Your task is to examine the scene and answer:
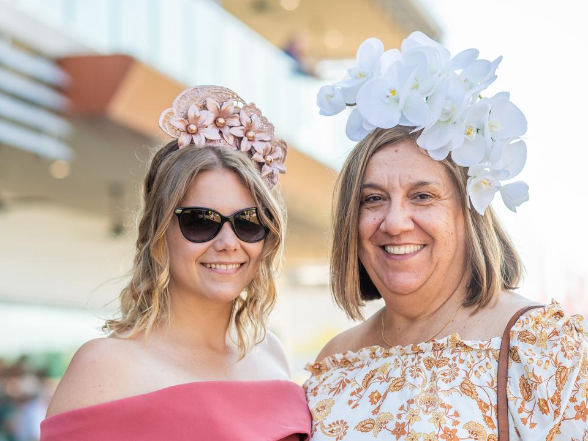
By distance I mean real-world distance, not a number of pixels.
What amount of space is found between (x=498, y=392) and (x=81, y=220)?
574 inches

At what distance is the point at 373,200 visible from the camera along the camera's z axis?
2707 mm

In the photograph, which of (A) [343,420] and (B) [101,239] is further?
(B) [101,239]

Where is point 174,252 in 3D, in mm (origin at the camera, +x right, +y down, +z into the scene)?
(-403, 106, 2762)

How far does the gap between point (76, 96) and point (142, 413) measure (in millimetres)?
7075

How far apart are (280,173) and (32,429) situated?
813 cm

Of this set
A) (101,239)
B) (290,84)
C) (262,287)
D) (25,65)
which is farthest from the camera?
(101,239)

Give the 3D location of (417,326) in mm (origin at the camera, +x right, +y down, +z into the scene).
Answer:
(417, 359, 2743)

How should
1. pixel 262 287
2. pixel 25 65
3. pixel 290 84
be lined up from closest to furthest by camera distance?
1. pixel 262 287
2. pixel 25 65
3. pixel 290 84

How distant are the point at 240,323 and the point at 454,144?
1.06 m

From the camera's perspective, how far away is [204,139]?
2894 mm

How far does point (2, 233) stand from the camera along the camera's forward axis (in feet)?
46.9

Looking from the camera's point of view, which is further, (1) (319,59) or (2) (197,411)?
(1) (319,59)

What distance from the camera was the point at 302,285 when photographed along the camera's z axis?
26.6 m

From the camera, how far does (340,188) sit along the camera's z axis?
281cm

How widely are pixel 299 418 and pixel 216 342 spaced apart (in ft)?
1.36

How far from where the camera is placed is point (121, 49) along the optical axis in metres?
9.63

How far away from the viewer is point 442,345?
99.4 inches

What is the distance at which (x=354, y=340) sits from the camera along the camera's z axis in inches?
119

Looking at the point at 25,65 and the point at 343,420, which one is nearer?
the point at 343,420

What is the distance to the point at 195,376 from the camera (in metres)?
2.69

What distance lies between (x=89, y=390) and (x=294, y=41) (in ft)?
39.4

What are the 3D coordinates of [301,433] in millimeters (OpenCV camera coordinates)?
(23, 703, 2698)
